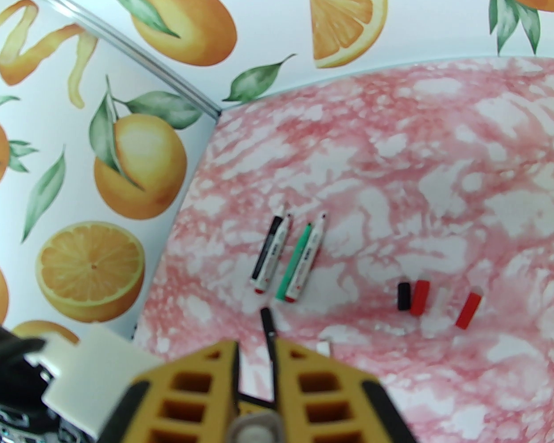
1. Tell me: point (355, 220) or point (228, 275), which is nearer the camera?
Point (355, 220).
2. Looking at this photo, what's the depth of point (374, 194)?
About 0.384 m.
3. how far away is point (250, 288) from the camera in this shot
About 0.459 m.
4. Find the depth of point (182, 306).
About 0.547 m.
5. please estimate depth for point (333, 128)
About 0.478 m.
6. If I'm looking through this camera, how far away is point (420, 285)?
About 0.286 m.
